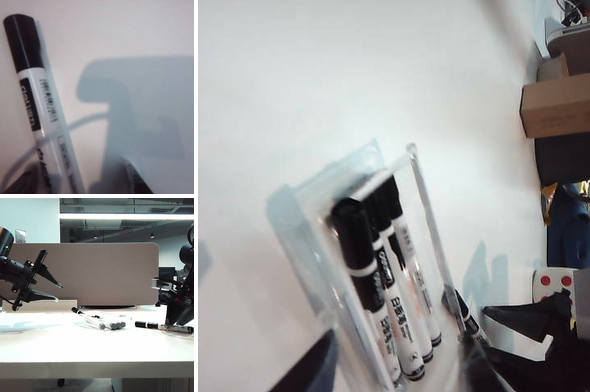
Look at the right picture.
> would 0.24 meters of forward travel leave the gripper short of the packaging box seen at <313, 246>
No
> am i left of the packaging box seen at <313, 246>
No
